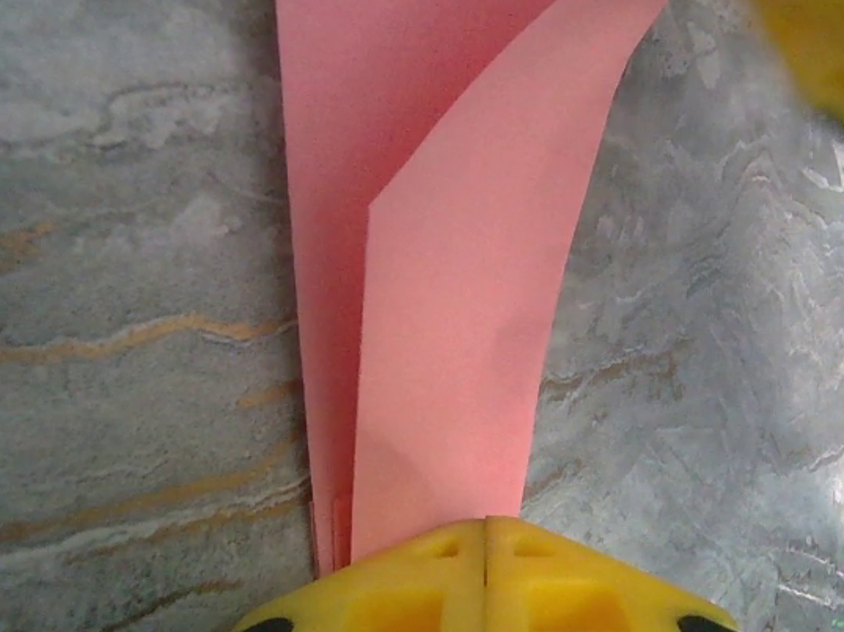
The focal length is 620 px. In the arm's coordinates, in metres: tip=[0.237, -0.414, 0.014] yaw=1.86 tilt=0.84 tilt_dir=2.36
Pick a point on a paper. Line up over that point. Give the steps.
Paper: at (464, 258)
Going straight down, the gripper lands at: (462, 545)
Error right in the picture ≈ 0.000 m
Error up in the picture ≈ 0.044 m
Picture right, in the arm's axes = (cos(yaw), sin(yaw)) = (cos(1.86), sin(1.86)) = (-0.285, 0.958)
Picture up, in the arm's axes = (-sin(yaw), cos(yaw)) = (-0.958, -0.285)
Move = error right * picture right + error up * picture up = 0.000 * (-0.285, 0.958) + 0.044 * (-0.958, -0.285) = (-0.042, -0.013) m
Target = tip + move = (0.237, -0.414) + (-0.042, -0.013) = (0.195, -0.427) m
Length of the move = sqrt((-0.042)^2 + (-0.013)^2) = 0.044 m
Lined up already (within 0.02 m)? 0.044 >= 0.02, so no
